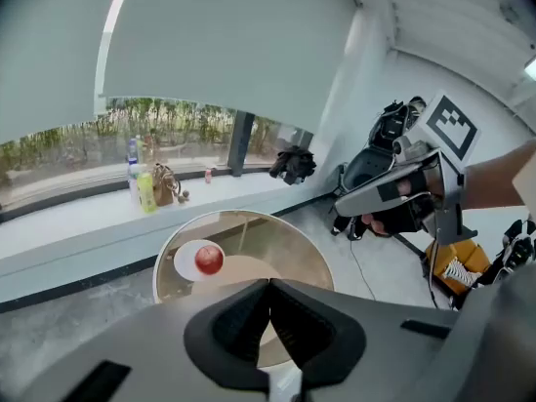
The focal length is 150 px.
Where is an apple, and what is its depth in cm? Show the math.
Pixel: (210, 259)
Opposite edges: (195, 259), (223, 259)
Size in pixels = 223 − 195 = 28 px
Actual size ≈ 7.5 cm
Distance from the camera = focal length × actual size ÷ size in pixels = 150 × 7.5 ÷ 28 = 40.2 cm
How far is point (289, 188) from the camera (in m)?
1.364
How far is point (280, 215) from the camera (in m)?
1.579
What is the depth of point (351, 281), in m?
1.101
